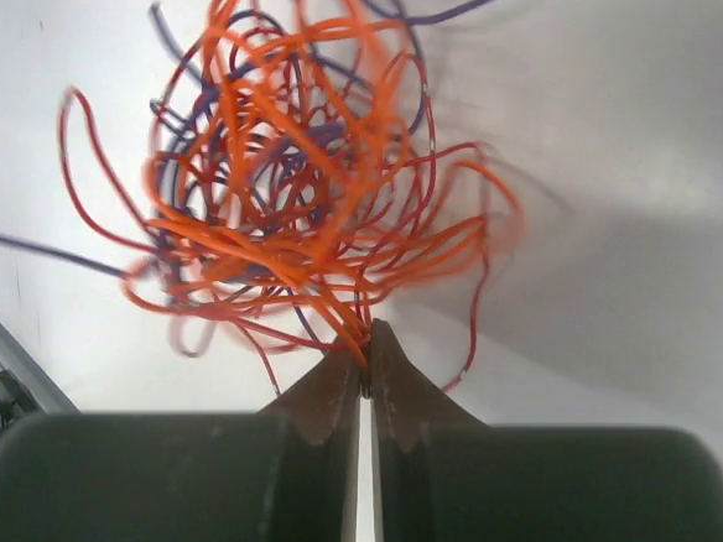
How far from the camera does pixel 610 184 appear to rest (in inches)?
4.74

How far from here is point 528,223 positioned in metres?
0.135

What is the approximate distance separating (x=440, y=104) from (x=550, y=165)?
3.9 cm

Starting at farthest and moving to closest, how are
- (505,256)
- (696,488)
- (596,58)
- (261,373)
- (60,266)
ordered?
(60,266) → (261,373) → (505,256) → (596,58) → (696,488)

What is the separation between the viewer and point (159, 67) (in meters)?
0.231

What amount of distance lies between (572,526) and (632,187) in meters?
0.111

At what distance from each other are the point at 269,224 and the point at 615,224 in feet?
0.308

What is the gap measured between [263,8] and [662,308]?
0.169 m

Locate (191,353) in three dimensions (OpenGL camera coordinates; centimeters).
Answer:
(-8.8, -4.3, -25.2)

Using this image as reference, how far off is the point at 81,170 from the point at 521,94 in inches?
10.78

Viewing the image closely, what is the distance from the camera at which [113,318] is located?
304 millimetres

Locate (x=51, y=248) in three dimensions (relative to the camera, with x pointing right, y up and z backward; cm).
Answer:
(-22.4, 1.7, -35.0)

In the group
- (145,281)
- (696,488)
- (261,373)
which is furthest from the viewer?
(145,281)

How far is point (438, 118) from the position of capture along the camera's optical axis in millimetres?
146

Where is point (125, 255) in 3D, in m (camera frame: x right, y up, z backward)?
(-0.135, 0.009, -0.279)

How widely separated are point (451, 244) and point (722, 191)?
7.0cm

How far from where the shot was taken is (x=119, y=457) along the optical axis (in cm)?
3.1

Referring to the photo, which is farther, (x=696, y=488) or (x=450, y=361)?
(x=450, y=361)

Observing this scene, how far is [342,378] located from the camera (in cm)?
9.7

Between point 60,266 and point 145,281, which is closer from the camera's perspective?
point 145,281

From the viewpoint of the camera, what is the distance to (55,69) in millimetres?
298

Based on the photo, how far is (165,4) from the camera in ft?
0.722
